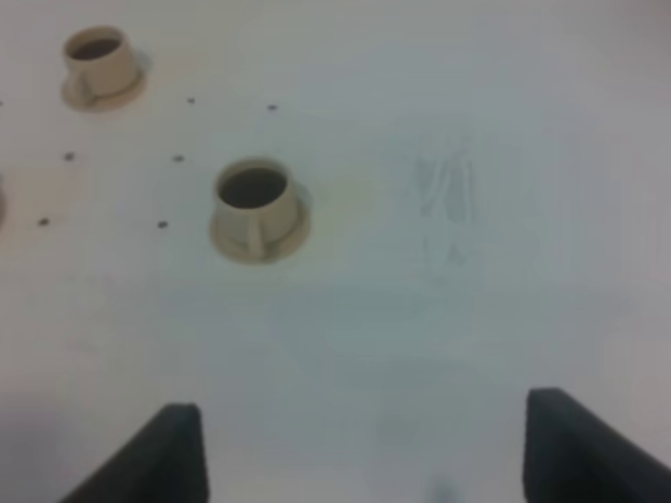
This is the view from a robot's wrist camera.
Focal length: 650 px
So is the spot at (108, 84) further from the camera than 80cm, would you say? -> No.
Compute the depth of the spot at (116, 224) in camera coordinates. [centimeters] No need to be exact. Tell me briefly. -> That's 47cm.
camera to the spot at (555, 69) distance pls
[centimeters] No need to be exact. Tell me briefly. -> I'd estimate 56cm.
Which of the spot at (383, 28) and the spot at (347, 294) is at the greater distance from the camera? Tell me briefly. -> The spot at (383, 28) is further away.
